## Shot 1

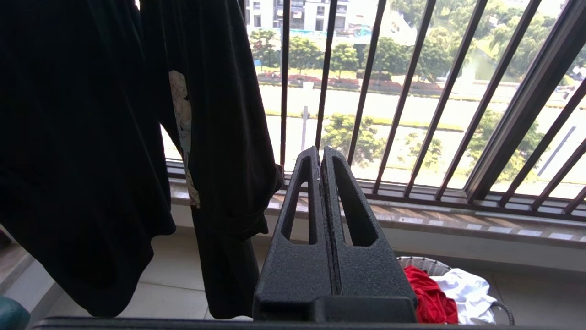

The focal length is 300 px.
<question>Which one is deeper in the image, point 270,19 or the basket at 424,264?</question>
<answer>basket at 424,264</answer>
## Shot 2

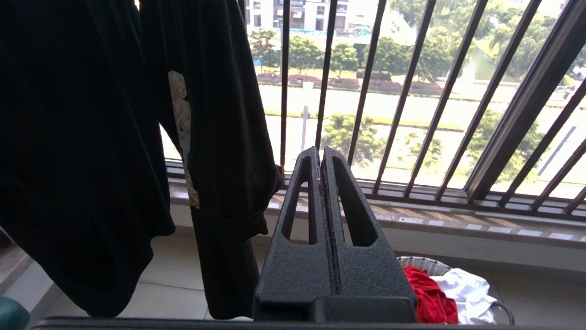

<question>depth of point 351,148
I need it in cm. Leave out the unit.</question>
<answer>108.1</answer>
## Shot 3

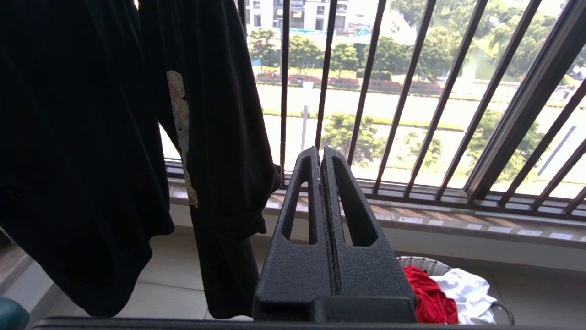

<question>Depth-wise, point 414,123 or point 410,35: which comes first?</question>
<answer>point 410,35</answer>
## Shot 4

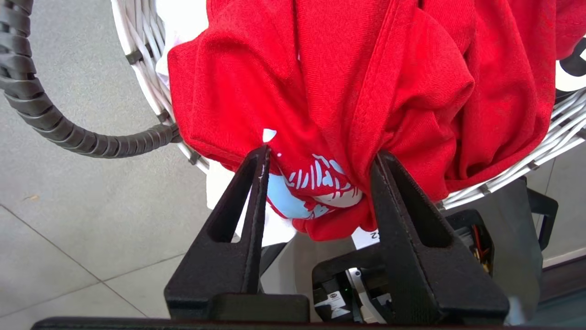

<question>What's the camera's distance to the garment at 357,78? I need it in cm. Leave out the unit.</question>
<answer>12.5</answer>
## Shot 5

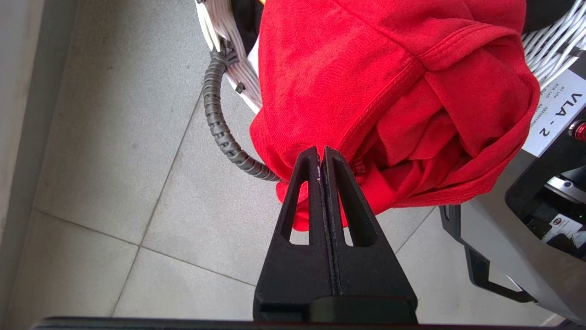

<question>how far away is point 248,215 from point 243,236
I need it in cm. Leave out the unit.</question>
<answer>5.8</answer>
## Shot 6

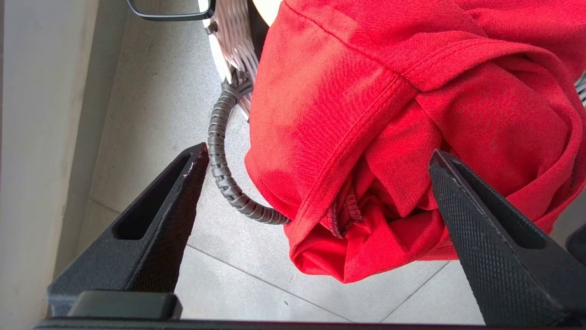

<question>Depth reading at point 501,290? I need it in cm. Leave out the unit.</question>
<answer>7.7</answer>
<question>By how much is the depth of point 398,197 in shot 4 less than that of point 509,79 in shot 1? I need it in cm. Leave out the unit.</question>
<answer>80.3</answer>
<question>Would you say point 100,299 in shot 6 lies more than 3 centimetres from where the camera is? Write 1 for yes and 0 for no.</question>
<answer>1</answer>
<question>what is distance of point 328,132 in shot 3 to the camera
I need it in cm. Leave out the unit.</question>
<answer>108.1</answer>
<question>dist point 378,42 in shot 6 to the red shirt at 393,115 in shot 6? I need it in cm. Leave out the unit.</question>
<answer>3.7</answer>
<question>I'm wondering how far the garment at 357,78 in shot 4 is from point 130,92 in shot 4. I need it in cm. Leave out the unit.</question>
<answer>48.3</answer>
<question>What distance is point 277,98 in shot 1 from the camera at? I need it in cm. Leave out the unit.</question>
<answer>101.0</answer>
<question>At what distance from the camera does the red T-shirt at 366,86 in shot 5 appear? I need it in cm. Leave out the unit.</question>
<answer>17.5</answer>
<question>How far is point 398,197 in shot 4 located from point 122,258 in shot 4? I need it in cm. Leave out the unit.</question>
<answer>75.0</answer>
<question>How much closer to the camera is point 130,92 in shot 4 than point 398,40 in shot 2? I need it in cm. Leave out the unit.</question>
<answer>35.1</answer>
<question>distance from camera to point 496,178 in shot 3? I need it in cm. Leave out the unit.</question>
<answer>112.4</answer>
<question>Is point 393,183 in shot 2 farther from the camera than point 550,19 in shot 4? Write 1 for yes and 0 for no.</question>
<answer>1</answer>
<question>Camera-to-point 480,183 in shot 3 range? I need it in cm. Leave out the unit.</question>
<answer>114.1</answer>
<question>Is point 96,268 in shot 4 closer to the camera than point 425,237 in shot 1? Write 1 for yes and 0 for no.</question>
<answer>1</answer>
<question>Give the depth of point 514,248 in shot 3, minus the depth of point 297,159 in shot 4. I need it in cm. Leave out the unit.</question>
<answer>104.6</answer>
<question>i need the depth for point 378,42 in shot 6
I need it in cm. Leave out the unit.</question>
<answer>14.8</answer>
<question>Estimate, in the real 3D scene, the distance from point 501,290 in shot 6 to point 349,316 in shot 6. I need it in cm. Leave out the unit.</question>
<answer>81.1</answer>
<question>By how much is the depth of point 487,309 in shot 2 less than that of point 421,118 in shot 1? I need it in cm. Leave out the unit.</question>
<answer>18.6</answer>
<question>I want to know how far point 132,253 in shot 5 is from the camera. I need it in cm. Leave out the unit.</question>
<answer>70.9</answer>
